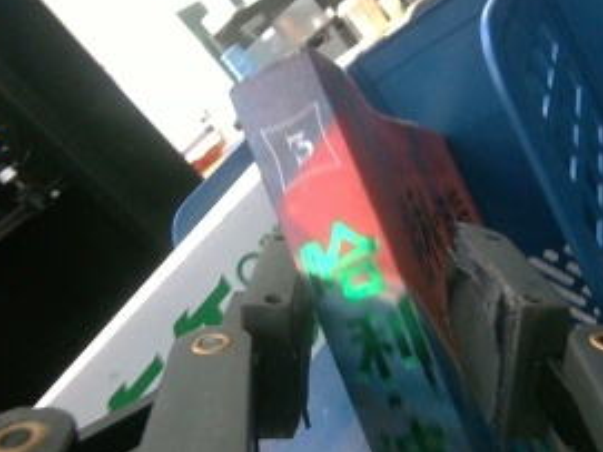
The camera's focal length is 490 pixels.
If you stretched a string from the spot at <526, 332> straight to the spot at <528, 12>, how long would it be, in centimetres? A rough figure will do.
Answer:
around 12cm
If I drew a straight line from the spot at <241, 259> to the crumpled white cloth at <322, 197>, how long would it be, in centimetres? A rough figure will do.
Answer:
crumpled white cloth not visible
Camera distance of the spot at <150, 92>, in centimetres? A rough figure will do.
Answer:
around 402cm
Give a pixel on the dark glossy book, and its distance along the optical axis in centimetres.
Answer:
<368, 221>, 8cm
